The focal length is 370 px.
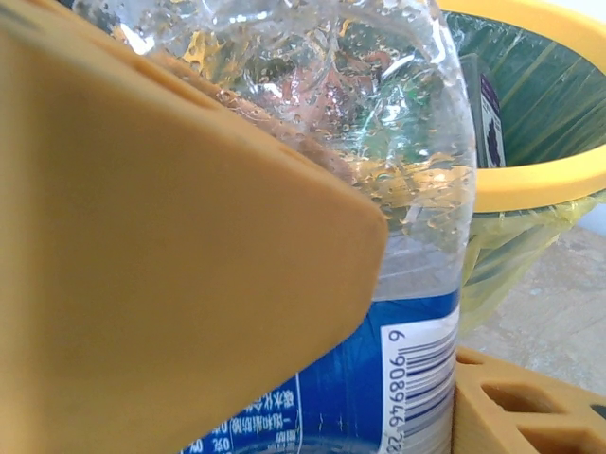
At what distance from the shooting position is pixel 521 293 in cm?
45.9

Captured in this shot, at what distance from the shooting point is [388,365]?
0.185 feet

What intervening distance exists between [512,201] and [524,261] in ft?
0.277

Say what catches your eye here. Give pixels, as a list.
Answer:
- clear bottle (407, 189)

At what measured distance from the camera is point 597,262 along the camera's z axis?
0.491 metres

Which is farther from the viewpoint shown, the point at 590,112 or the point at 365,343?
the point at 590,112

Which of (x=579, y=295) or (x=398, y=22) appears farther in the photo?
(x=579, y=295)

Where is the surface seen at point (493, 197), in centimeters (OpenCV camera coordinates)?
(7.5, -1.1, 14.5)

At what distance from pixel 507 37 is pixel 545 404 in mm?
325

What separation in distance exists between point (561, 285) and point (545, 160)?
0.282 metres

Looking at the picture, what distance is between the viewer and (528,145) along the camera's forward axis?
29.1 centimetres

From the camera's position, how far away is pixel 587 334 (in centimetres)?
42.2

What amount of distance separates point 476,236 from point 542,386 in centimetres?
11.0

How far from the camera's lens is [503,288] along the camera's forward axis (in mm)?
227

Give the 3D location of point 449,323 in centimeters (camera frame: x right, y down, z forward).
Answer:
(2.4, 1.6, 6.0)

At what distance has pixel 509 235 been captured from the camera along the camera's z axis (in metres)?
0.172

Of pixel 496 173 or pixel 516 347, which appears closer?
pixel 496 173

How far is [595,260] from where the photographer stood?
494 mm
